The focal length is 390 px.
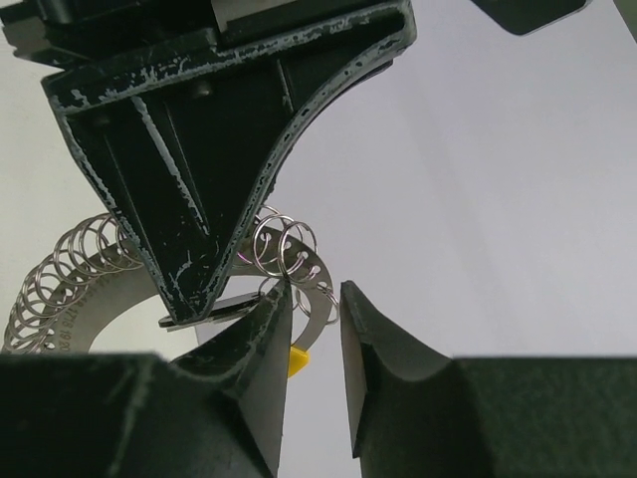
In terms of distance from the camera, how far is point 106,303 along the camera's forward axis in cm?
15.2

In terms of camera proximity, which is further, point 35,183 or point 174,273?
point 35,183

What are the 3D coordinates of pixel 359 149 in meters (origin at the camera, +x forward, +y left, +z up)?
(0.757, -0.078, 0.179)

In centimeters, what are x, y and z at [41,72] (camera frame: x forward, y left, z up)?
(56.8, 41.3, 25.1)

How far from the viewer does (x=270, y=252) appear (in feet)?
0.477

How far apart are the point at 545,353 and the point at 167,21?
710mm

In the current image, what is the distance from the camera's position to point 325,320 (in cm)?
16.2

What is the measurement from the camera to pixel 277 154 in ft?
0.377

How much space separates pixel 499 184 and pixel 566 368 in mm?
728

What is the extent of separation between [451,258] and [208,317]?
602mm

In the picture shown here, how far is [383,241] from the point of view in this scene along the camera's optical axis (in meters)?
0.718

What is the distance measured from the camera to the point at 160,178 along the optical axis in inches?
4.71

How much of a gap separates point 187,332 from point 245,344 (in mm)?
677

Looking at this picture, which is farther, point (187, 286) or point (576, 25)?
point (576, 25)

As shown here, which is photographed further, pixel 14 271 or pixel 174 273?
pixel 14 271

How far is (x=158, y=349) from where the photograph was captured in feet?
2.012

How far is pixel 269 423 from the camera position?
78mm
